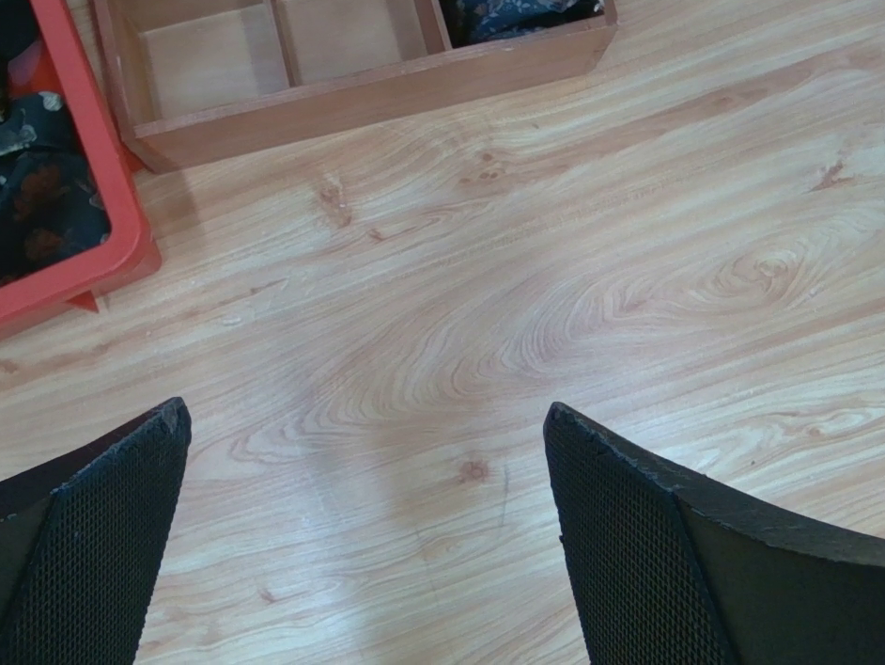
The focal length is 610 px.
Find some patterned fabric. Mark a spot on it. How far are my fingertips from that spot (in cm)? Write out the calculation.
Where the fingertips would meet: pixel (365, 410), depth ≈ 14.9 cm
Patterned fabric: pixel (504, 19), depth ≈ 31.9 cm
Ahead = object depth − fingertip depth = 31.9 − 14.9 = 17.0 cm
Right of the fingertips ≈ 7.2 cm
Down from the fingertips ≈ -18.4 cm
Straight-line distance = √(ahead² + right² + down²) = √(17.0² + 7.2² + (-18.4)²) = 26.1 cm
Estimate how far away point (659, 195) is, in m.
0.346
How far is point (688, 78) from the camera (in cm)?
35.2
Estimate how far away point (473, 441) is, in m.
0.338
